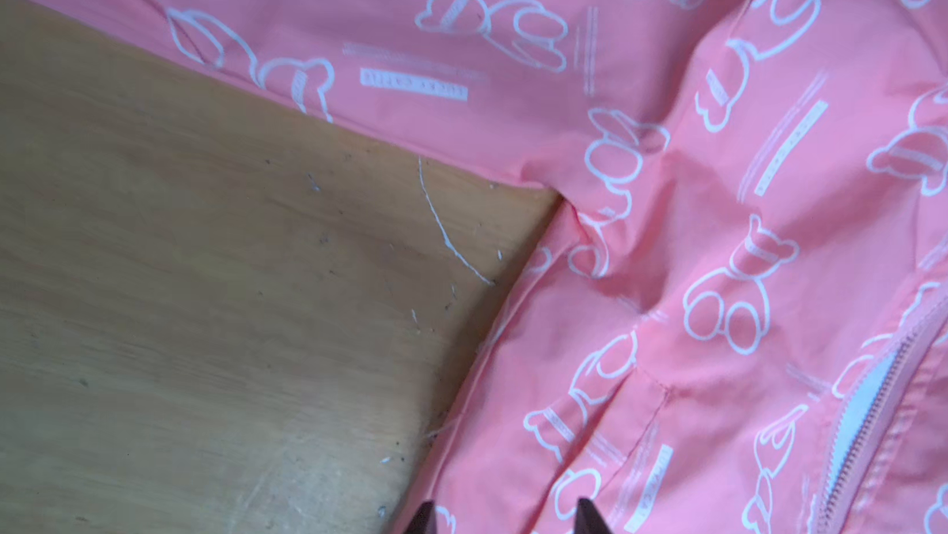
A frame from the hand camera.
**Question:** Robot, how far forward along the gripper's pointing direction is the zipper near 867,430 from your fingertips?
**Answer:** About 9.0cm.

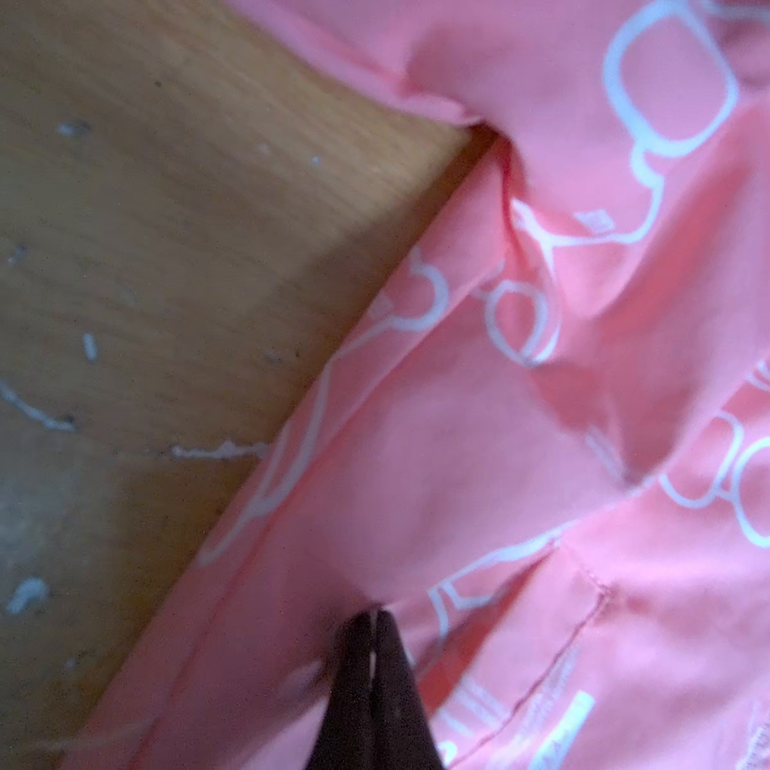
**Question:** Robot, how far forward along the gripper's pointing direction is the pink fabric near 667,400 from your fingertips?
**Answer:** About 2.3cm.

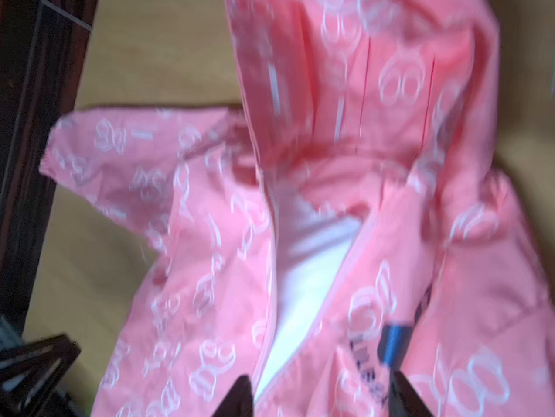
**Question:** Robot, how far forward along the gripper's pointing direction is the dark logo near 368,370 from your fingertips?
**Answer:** About 9.6cm.

